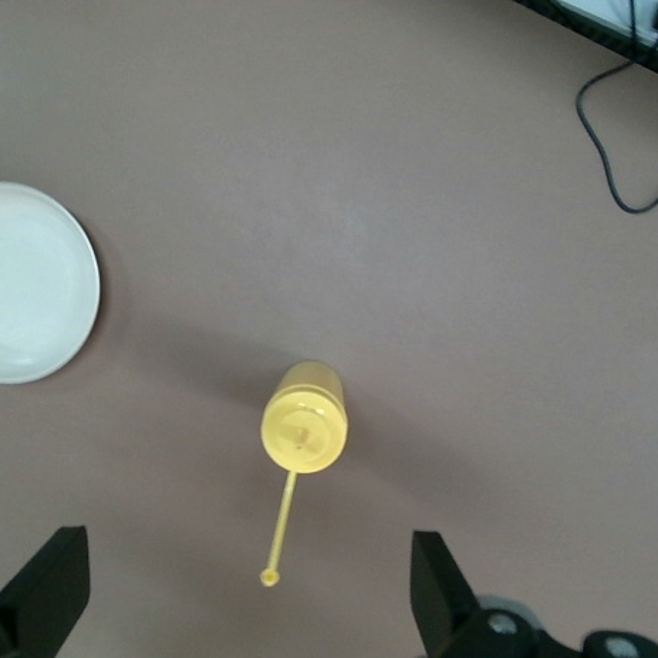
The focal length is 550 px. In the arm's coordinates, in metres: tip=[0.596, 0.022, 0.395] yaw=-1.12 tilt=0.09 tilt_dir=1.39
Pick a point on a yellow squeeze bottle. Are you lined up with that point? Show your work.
Yellow squeeze bottle: pixel (304, 419)
Spot straight below the gripper: (295, 405)
Error right in the image ≈ 0.008 m
Error up in the image ≈ -0.009 m
Image right, in the arm's axes = (cos(yaw), sin(yaw)) = (cos(-1.12), sin(-1.12)) = (0.436, -0.900)
Image up, in the arm's axes = (-sin(yaw), cos(yaw)) = (0.900, 0.436)
Move = error right × image right + error up × image up = 0.008 × (0.436, -0.900) + (-0.009) × (0.900, 0.436) = (-0.005, -0.011) m
New position = tip + move = (0.596, 0.022) + (-0.005, -0.011) = (0.591, 0.011) m
Length of the move = √((-0.005)² + (-0.011)²) = 0.012 m
Lined up (within 0.02 m)? 0.012 < 0.02, so yes
